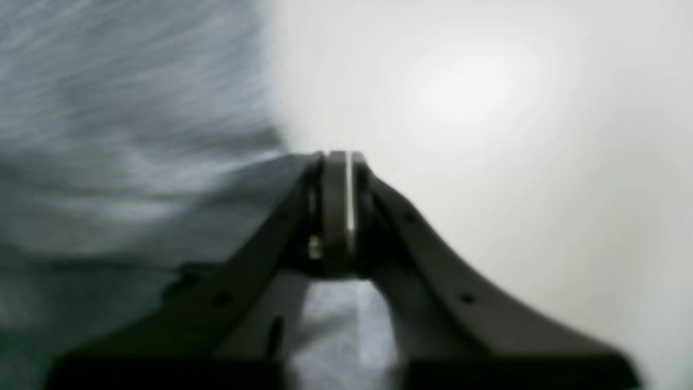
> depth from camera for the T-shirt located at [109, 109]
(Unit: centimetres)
10.8 centimetres
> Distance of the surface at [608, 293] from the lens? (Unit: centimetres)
18.6 centimetres
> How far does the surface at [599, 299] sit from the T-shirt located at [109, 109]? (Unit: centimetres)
27.6 centimetres
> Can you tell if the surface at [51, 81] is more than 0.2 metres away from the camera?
no
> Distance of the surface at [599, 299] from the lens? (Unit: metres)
0.186 metres
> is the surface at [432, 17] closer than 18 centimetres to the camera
yes
